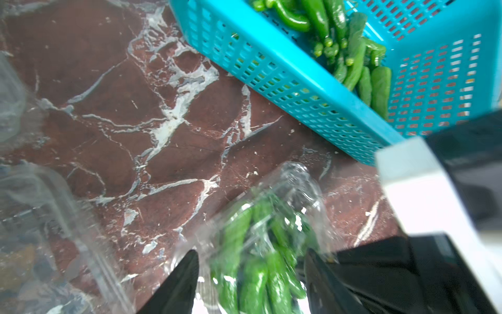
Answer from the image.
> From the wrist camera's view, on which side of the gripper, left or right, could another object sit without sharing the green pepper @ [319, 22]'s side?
left
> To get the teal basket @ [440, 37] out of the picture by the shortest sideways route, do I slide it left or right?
right
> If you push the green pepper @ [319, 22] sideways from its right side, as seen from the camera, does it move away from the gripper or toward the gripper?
toward the gripper
